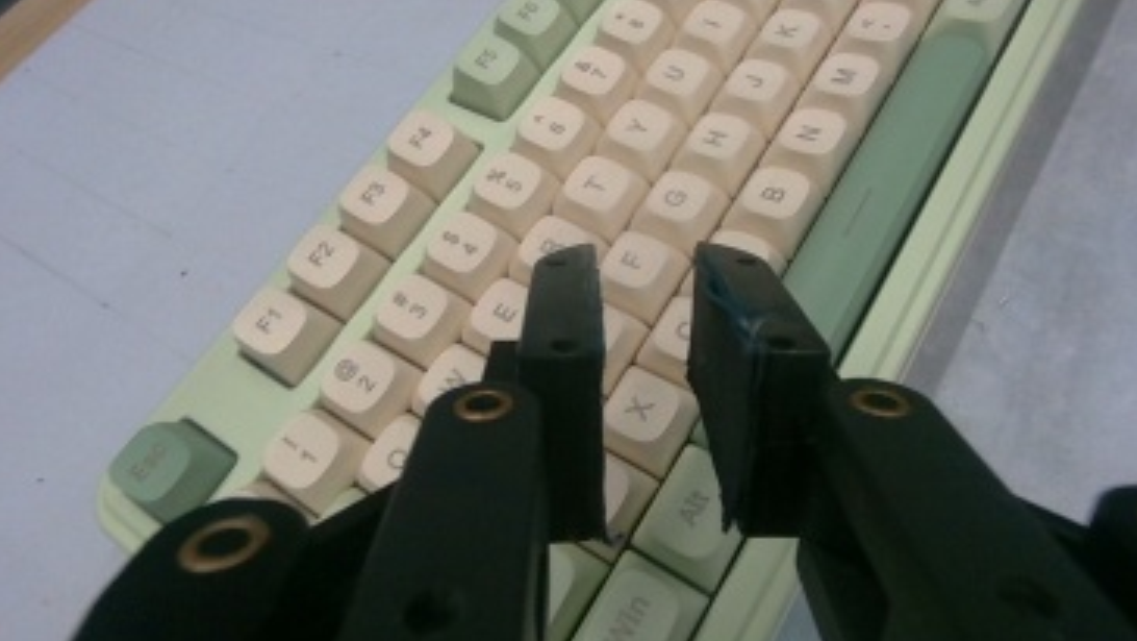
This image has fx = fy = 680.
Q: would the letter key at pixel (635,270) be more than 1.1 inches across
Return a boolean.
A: False
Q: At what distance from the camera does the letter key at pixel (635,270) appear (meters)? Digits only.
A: 0.147
